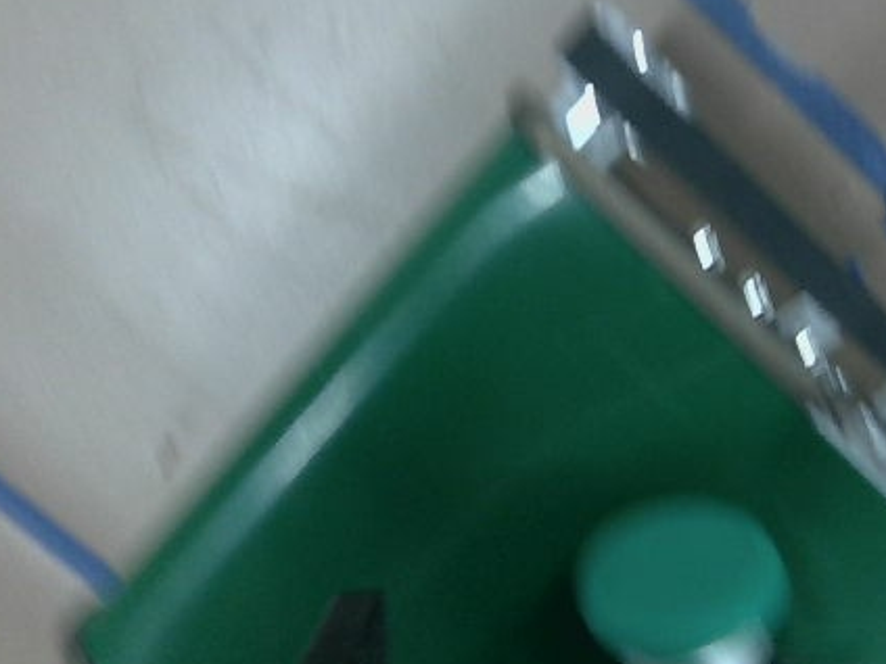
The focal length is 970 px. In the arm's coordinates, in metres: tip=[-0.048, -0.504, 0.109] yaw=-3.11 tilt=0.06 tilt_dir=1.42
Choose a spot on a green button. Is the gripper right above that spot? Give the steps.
Green button: at (682, 573)
Going straight down, the gripper lands at: (643, 487)
Gap right in the picture ≈ 0.007 m
Gap up in the picture ≈ -0.016 m
Picture right, in the arm's axes = (cos(yaw), sin(yaw)) = (cos(-3.11), sin(-3.11)) = (-1.000, -0.032)
Picture up, in the arm's axes = (-sin(yaw), cos(yaw)) = (0.032, -1.000)
Move = gap right × picture right + gap up × picture up = 0.007 × (-1.000, -0.032) + (-0.016) × (0.032, -1.000) = (-0.008, 0.016) m
New position = tip + move = (-0.048, -0.504) + (-0.008, 0.016) = (-0.056, -0.488) m
Distance to move = √((-0.008)² + 0.016²) = 0.018 m
Lined up (within 0.02 m)? 0.018 < 0.02, so yes
